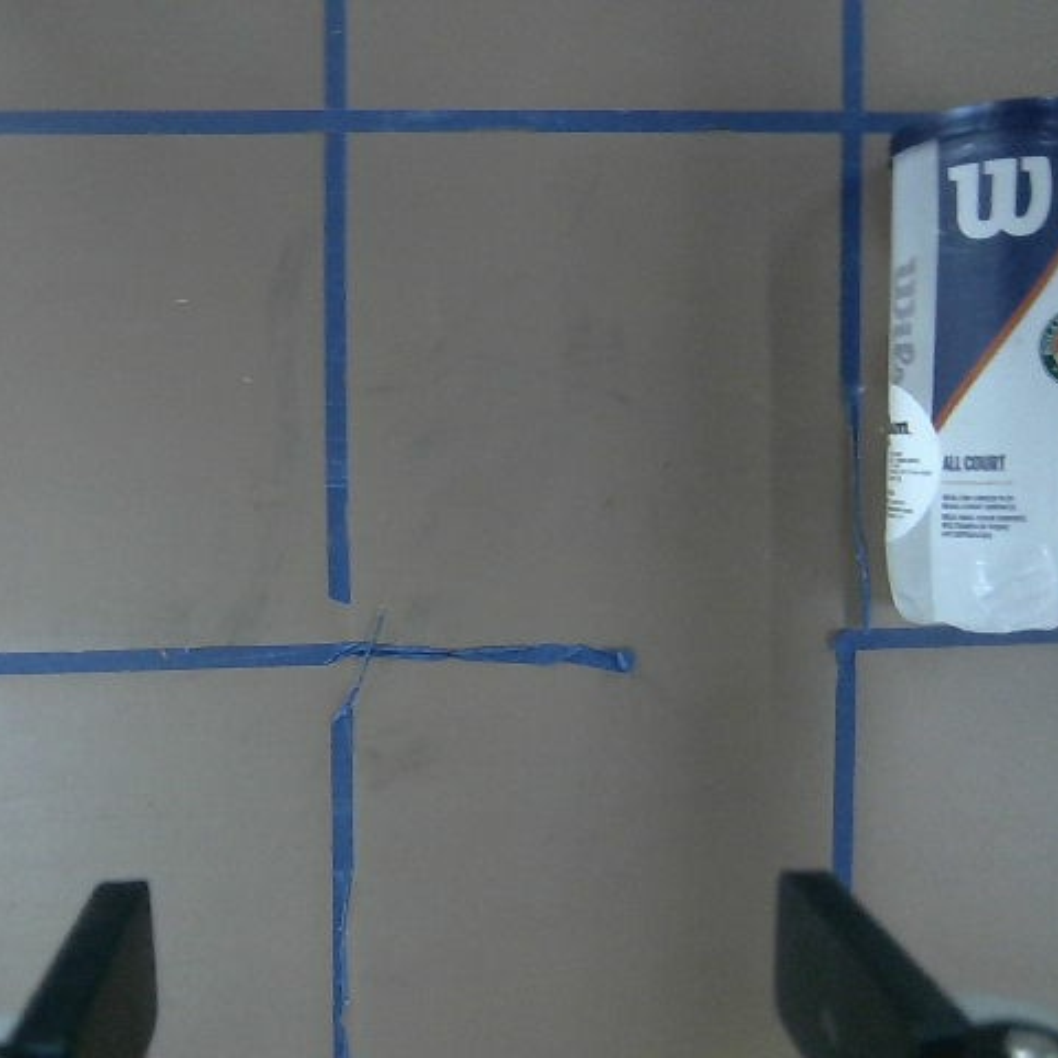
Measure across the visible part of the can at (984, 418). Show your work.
Actual size ~ 21.2 cm
Edges: (984, 104), (984, 631)
Size in pixels = 631 - 104 = 527 px
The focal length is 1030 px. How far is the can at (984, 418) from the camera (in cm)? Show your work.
Distance = focal length * actual size / size in pixels = 1030 * 21.2 / 527 = 41.4 cm
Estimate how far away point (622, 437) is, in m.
0.473
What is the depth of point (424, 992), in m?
0.484
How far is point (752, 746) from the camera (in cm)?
48.6
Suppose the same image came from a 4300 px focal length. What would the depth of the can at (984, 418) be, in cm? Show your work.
Distance = focal length * actual size / size in pixels = 4300 * 21.2 / 527 = 173.0 cm
